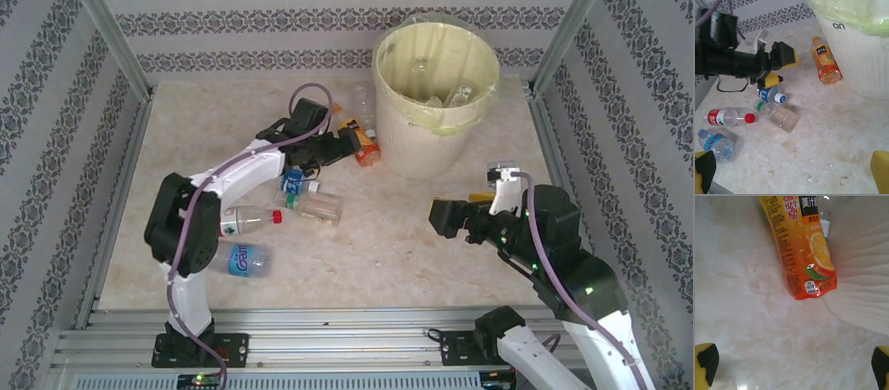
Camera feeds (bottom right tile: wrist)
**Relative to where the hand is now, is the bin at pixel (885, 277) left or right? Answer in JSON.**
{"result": "right"}

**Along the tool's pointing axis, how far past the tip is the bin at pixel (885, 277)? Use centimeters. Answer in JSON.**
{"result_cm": 7.8}

